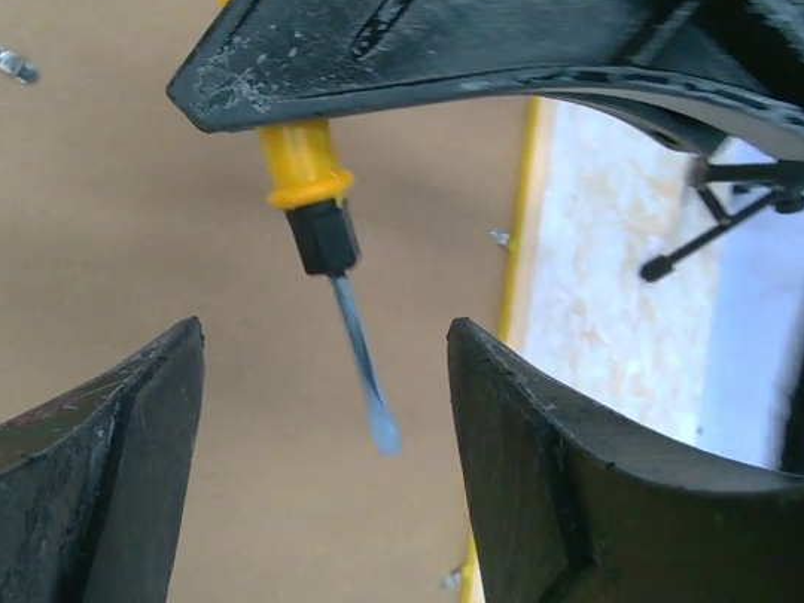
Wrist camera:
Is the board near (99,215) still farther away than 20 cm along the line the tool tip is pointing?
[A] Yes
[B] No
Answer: [B]
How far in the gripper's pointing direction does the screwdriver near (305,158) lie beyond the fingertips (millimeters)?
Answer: 16 mm
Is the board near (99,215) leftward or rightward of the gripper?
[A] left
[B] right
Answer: [A]
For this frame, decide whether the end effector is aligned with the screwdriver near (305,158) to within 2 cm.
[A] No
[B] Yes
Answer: [A]
